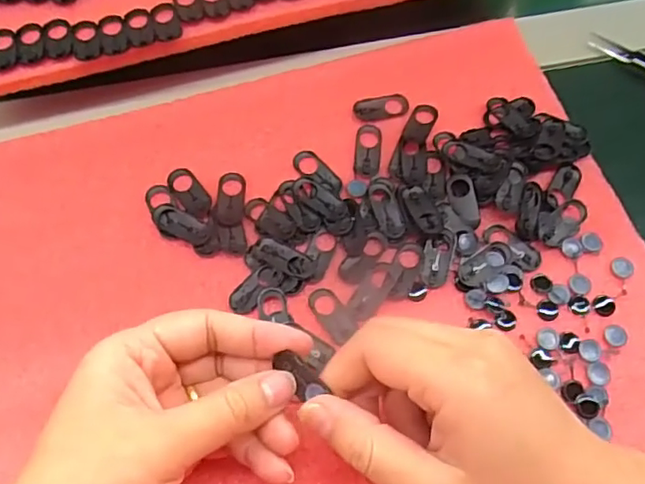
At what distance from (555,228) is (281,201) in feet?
0.472

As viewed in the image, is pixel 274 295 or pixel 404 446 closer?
pixel 404 446

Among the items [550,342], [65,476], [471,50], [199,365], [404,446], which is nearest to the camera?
[65,476]

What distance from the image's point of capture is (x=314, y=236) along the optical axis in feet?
0.997

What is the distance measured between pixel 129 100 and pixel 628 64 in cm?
30.2

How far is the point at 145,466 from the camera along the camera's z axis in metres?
0.195

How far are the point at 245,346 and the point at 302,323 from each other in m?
0.049

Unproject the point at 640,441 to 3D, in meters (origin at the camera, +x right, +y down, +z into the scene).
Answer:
(0.144, 0.091, 0.268)

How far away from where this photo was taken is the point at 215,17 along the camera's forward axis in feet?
1.053

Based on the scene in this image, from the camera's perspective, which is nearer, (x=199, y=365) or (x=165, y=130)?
(x=199, y=365)

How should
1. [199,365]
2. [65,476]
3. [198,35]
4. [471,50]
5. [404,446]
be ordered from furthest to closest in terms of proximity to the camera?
[471,50] > [198,35] > [199,365] > [404,446] > [65,476]

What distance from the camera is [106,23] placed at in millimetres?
320

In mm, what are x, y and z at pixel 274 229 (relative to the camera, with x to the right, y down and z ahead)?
(-25, -6, 302)

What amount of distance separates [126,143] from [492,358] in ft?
0.733

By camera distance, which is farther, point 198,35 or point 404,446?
point 198,35

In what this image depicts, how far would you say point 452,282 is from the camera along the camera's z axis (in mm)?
298

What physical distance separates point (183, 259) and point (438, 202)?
13.6cm

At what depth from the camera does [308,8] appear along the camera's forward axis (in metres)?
0.329

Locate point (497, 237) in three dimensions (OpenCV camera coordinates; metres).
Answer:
(0.091, -0.002, 0.308)

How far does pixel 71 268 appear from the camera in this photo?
294 mm

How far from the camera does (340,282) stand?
29.7cm

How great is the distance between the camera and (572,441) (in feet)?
0.698

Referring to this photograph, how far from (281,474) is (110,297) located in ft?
0.411
